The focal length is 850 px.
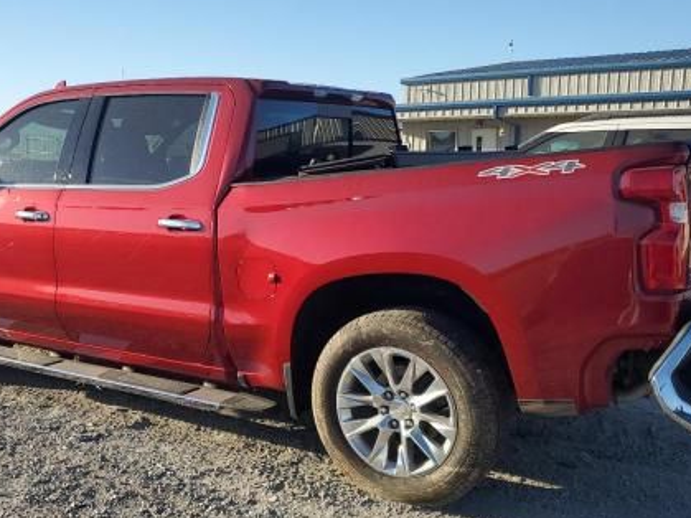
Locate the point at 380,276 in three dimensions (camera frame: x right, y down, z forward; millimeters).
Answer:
(155, 79, 3875)

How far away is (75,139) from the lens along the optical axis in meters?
4.87

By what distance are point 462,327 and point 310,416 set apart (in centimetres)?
155

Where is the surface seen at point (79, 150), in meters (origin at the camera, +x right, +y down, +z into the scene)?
(-1.52, -0.62, 4.83)

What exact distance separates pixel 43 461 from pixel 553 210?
2.71 meters

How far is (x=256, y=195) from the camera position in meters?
4.05

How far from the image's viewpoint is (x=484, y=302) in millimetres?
3524

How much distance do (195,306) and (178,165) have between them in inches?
29.6

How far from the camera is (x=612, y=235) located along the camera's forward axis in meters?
3.26

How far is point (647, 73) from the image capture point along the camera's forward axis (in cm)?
2286

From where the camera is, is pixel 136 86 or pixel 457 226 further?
pixel 136 86

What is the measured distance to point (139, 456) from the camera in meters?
4.25

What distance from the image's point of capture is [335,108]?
200 inches

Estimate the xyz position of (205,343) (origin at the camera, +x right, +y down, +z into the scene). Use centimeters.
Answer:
(-71, 43, 425)

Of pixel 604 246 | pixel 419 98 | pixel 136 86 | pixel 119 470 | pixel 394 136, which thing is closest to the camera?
pixel 604 246

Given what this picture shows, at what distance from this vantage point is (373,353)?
12.4ft

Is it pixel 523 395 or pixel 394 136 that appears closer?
pixel 523 395

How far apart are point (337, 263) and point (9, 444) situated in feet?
6.72

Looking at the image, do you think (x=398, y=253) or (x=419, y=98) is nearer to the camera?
(x=398, y=253)

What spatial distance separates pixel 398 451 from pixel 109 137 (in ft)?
7.89

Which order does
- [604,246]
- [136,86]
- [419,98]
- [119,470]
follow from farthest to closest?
[419,98], [136,86], [119,470], [604,246]

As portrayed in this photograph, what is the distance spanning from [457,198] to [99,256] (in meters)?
2.05

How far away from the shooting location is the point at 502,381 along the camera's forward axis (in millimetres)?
3683
